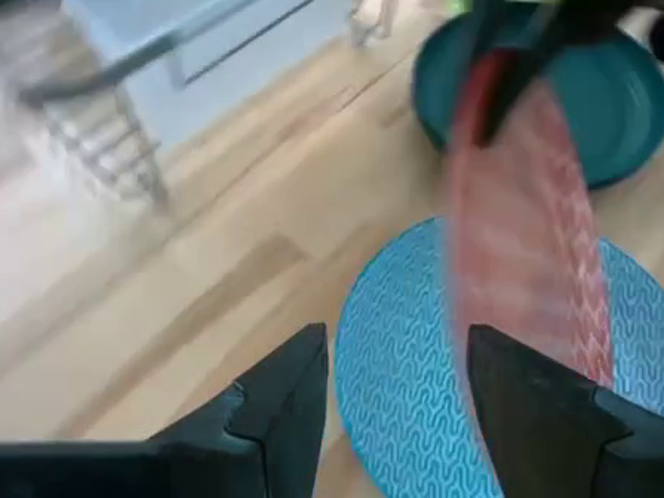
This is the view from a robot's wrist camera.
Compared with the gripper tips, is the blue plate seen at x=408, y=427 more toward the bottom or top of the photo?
Bottom.

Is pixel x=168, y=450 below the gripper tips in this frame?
Yes.

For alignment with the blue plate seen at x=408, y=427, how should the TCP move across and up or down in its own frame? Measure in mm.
19 mm to the right, 127 mm down.

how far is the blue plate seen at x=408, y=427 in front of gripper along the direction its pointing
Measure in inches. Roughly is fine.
5 in.

